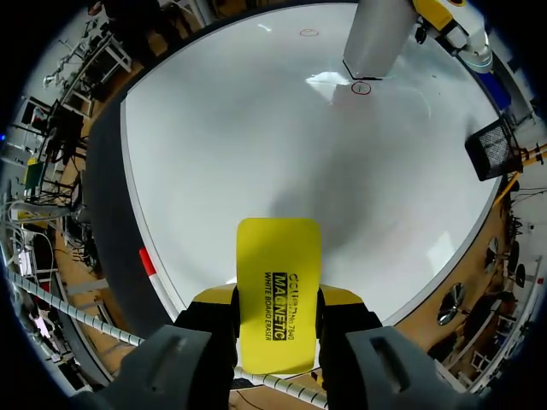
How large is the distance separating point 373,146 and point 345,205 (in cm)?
7.7

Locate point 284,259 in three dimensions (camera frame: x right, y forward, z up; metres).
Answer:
(0.003, 0.091, -0.026)

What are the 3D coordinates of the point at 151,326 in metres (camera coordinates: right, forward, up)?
(-0.191, 0.177, -0.178)

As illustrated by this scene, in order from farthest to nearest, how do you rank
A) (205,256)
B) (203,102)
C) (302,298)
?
(203,102)
(205,256)
(302,298)

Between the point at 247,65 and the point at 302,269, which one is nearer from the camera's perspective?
the point at 302,269

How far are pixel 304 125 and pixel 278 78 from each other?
8.6 cm

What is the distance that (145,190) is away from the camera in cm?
19.4

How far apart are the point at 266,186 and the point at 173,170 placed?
11.9cm

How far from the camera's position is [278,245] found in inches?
3.65

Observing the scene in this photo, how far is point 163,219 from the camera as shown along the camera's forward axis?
18.7 cm

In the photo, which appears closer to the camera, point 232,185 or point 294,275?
point 294,275

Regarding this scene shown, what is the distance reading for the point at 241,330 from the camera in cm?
8.3

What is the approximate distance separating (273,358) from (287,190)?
0.14m

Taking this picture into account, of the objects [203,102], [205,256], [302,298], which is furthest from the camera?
[203,102]

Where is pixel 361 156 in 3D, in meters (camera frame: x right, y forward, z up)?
(0.089, 0.173, 0.056)

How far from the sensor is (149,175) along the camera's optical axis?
0.641ft

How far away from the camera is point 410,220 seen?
161 millimetres

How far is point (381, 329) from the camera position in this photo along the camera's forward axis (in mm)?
50

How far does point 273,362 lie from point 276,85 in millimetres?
272

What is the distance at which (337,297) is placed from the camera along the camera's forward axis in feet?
0.27

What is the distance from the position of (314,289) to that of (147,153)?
0.27 meters

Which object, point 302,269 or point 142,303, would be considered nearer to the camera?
point 302,269

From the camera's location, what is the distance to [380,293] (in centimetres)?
15.8
